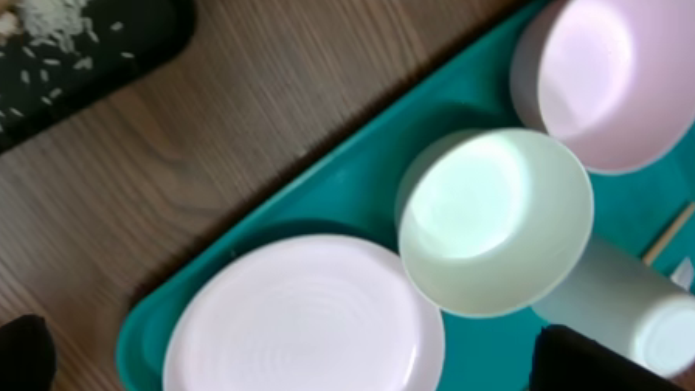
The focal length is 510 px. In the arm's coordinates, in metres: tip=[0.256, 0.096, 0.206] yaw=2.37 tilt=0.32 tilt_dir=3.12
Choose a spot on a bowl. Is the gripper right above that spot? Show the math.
Bowl: pixel (495, 200)
Where the gripper would land: (207, 138)
Offset right in the picture ~ 0.183 m
Offset up in the picture ~ -0.044 m
Picture right, in the arm's axes = (cos(yaw), sin(yaw)) = (cos(2.37), sin(2.37)) = (-0.717, 0.697)
Picture up, in the arm's axes = (-sin(yaw), cos(yaw)) = (-0.697, -0.717)
Move = offset right * picture right + offset up * picture up = 0.183 * (-0.717, 0.697) + (-0.044) * (-0.697, -0.717) = (-0.101, 0.159) m
Target = tip + move = (0.256, 0.096) + (-0.101, 0.159) = (0.155, 0.255) m
Distance to move = sqrt((-0.101)**2 + 0.159**2) = 0.188 m
Lined up (within 0.02 m)? 0.188 >= 0.02, so no
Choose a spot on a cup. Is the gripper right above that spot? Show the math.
Cup: pixel (615, 301)
Where the gripper would land: (207, 138)
Offset right in the picture ~ 0.244 m
Offset up in the picture ~ -0.099 m
Picture right, in the arm's axes = (cos(yaw), sin(yaw)) = (cos(2.37), sin(2.37)) = (-0.717, 0.697)
Picture up, in the arm's axes = (-sin(yaw), cos(yaw)) = (-0.697, -0.717)
Move = offset right * picture right + offset up * picture up = 0.244 * (-0.717, 0.697) + (-0.099) * (-0.697, -0.717) = (-0.106, 0.241) m
Target = tip + move = (0.256, 0.096) + (-0.106, 0.241) = (0.150, 0.337) m
Distance to move = sqrt((-0.106)**2 + 0.241**2) = 0.263 m
Lined up (within 0.02 m)? 0.263 >= 0.02, so no
